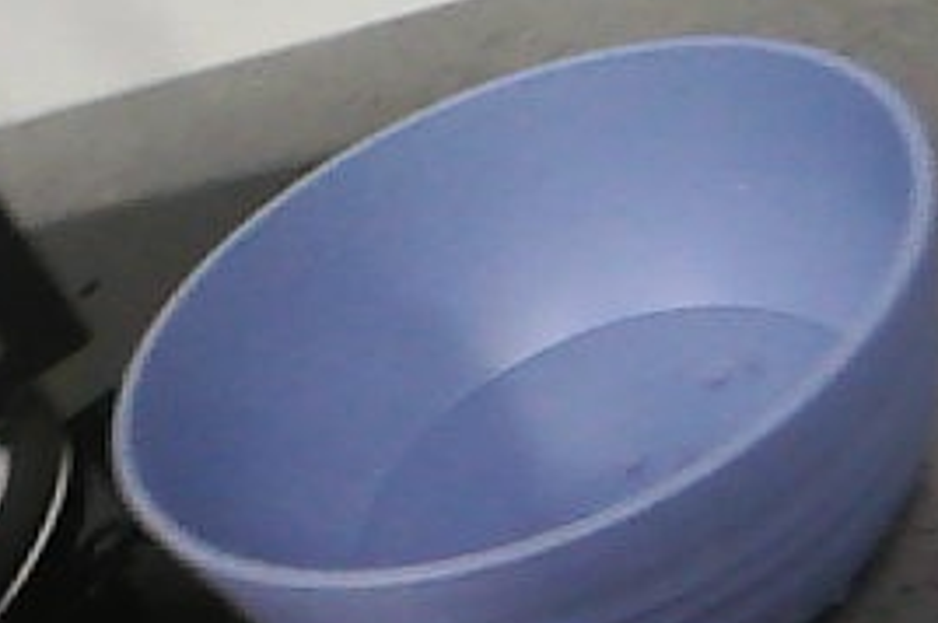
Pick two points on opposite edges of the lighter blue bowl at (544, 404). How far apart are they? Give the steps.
Real span ≈ 13.7 cm
Edge pixels: (117, 464), (936, 315)
Span in pixels = √((936 - 117)² + (464 - 315)²) = 832 px
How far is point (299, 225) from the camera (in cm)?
34.4
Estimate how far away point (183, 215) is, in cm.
51.5
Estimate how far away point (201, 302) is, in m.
0.328
